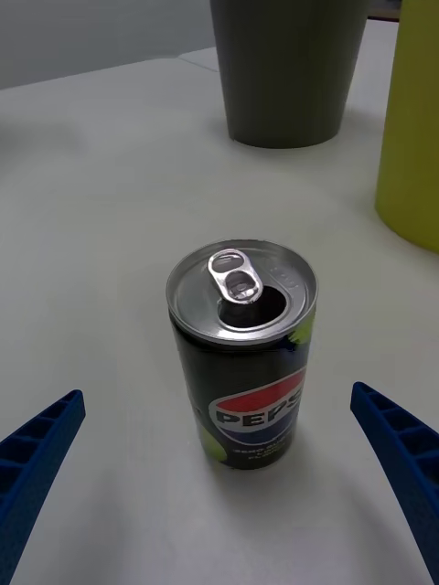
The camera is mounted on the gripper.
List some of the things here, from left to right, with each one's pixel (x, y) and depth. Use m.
black pepsi can: [242, 312]; 0.116 m
dark gray cup: [287, 67]; 0.386 m
yellow-green cup: [407, 201]; 0.284 m

